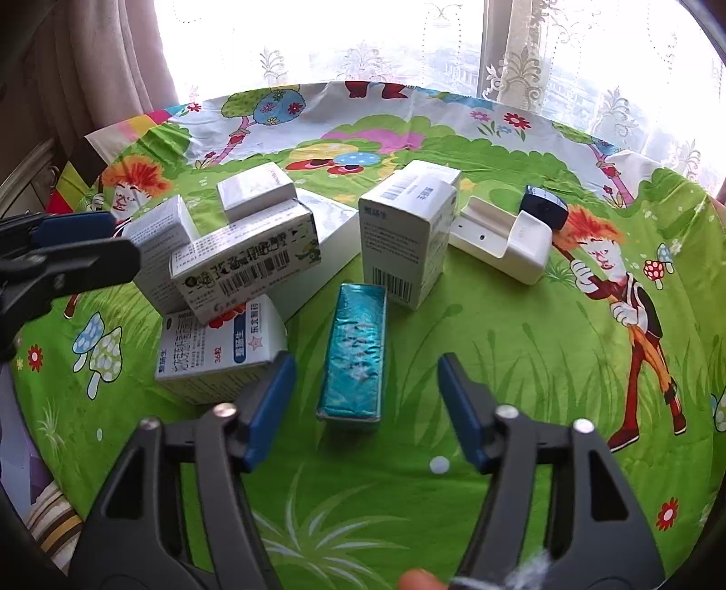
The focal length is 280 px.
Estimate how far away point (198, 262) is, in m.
0.10
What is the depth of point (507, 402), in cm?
13.1
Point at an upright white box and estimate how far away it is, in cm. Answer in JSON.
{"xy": [405, 236], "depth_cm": 13.4}
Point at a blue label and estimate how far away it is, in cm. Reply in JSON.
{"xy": [240, 338], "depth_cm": 11.9}
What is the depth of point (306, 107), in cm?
39.3
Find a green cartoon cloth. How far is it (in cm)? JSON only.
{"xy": [498, 345], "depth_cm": 15.4}
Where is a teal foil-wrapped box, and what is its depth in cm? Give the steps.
Position in the image: (356, 352)
Endpoints: (326, 350), (384, 357)
Apparent span = √((384 - 326)² + (357 - 350)²) = 58 px
Physical span ≈ 2.6 cm
Depth = focal length × physical span / apparent span = 280 × 2.6 / 58 = 12.6 cm
